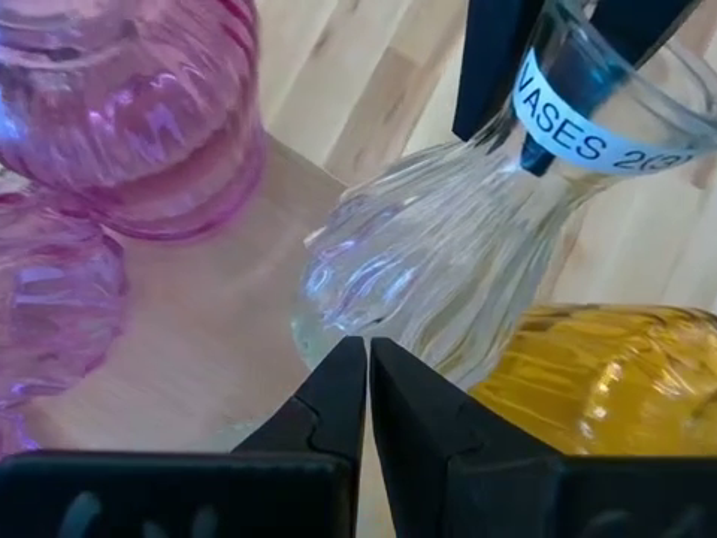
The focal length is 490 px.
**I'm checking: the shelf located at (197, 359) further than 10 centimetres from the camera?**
Yes.

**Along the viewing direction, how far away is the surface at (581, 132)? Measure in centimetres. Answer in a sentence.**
In camera coordinates, the surface at (581, 132) has a depth of 8.0 centimetres.

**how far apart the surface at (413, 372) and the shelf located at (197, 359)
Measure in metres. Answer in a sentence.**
The segment joining the surface at (413, 372) and the shelf located at (197, 359) has a length of 0.105 metres.

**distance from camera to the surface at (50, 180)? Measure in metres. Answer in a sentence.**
The distance from the camera to the surface at (50, 180) is 0.086 metres.

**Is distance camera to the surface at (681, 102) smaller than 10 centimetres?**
Yes.

